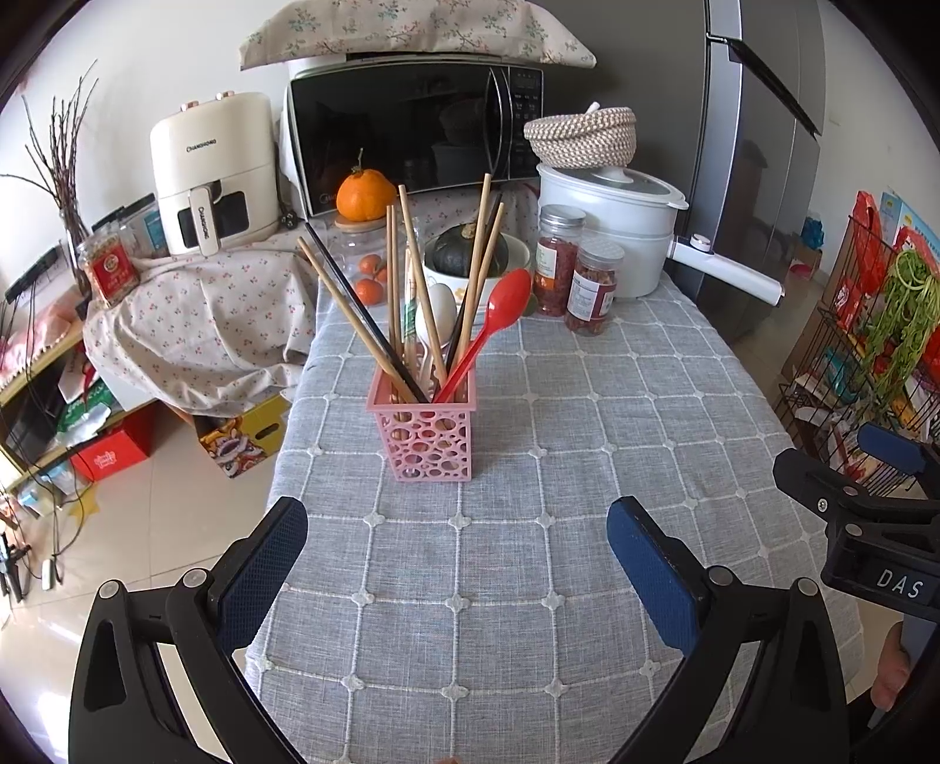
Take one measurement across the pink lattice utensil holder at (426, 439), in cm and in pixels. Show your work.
Physical size: about 6.9 cm
Edge pixels: (378, 425), (470, 425)
Apparent size = 470 - 378 = 92 px
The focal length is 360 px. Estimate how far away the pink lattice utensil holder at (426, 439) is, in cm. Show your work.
Depth = focal length * physical size / apparent size = 360 * 6.9 / 92 = 27.0 cm
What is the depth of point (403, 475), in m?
0.313
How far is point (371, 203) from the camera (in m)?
0.407
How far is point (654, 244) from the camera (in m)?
0.437
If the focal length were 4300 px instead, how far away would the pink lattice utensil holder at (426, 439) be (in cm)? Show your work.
Depth = focal length * physical size / apparent size = 4300 * 6.9 / 92 = 322.5 cm
